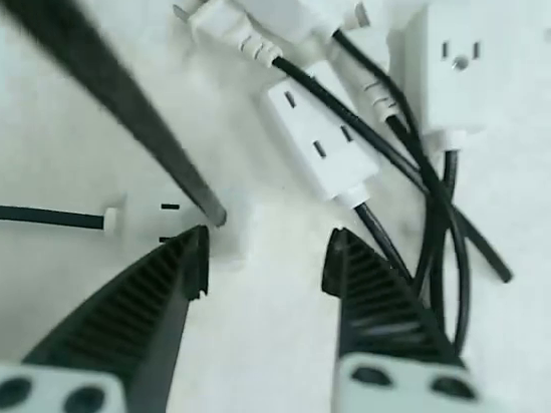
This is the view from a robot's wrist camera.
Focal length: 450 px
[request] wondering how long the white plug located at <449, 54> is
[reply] 5.6 cm
